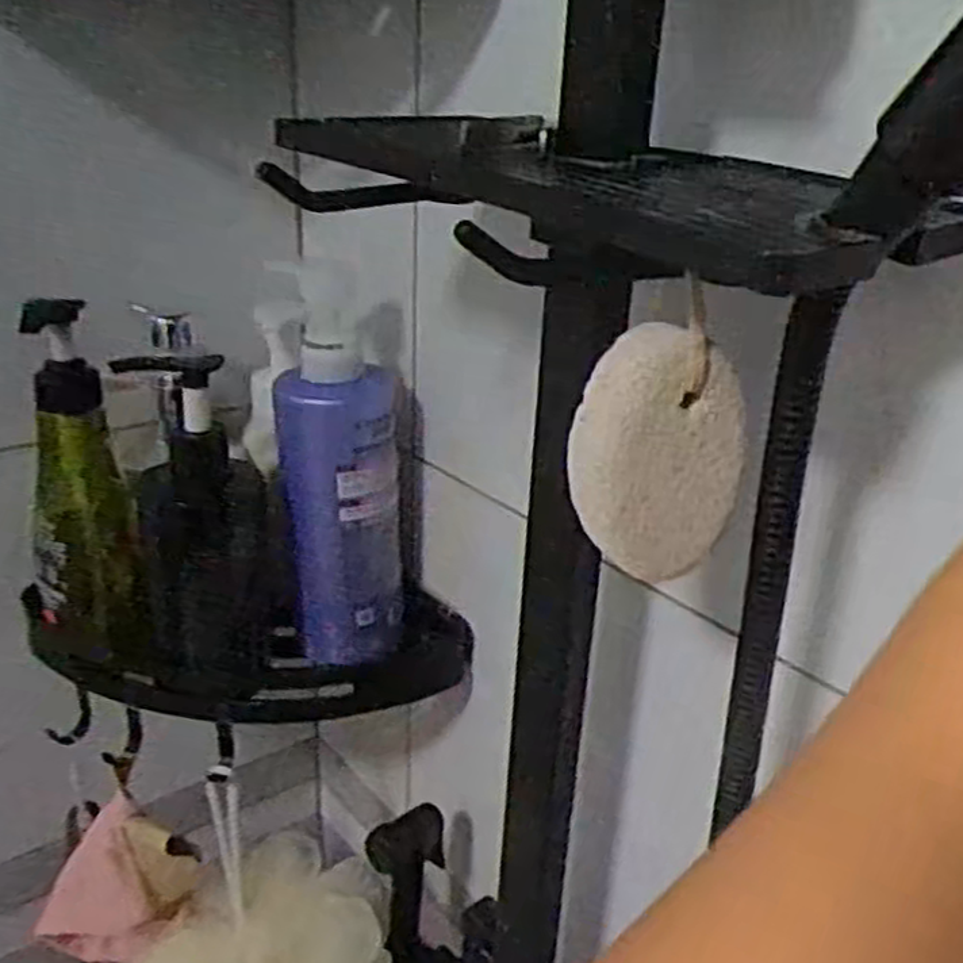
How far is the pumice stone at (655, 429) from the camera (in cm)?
31.6
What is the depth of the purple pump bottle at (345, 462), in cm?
58.3
